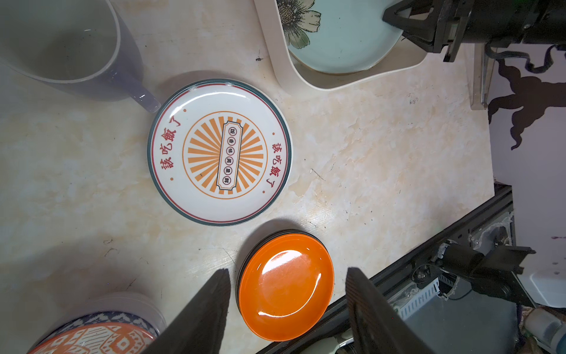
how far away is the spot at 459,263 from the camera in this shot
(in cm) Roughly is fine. 41
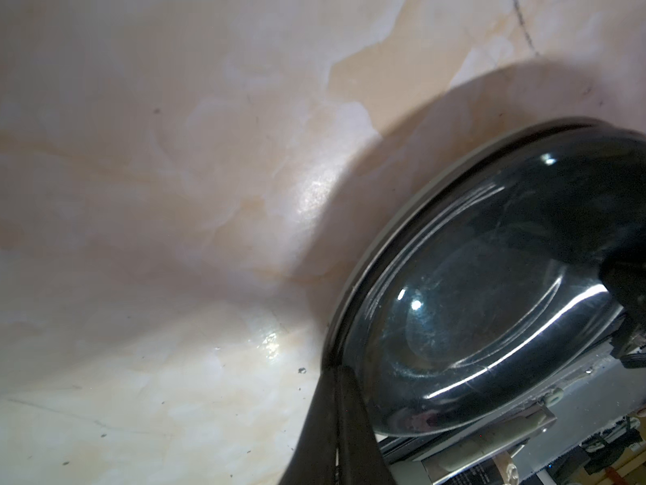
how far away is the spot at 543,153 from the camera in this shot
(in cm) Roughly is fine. 8
